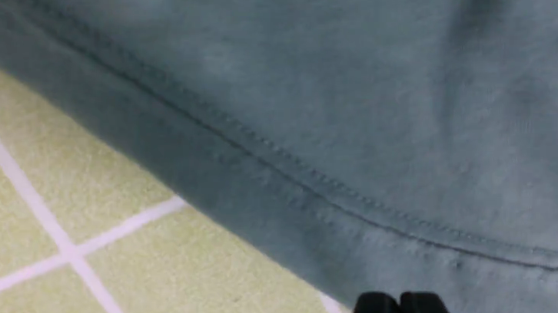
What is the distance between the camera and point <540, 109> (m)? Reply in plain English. From where the picture was taken, point <540, 109> is about 0.142 m away.
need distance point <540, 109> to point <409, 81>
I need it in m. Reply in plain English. Between point <540, 109> and point <409, 81>, the distance is 0.031 m.
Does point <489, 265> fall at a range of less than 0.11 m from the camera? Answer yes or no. No
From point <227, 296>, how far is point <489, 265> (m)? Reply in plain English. A straight line from point <227, 296> to point <489, 265> would be 0.058 m long.
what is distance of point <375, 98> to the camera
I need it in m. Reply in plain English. The camera is separated from point <375, 98> by 0.135 m.
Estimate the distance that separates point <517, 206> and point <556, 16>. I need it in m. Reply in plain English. The distance from point <517, 206> to point <556, 16> is 0.042 m.
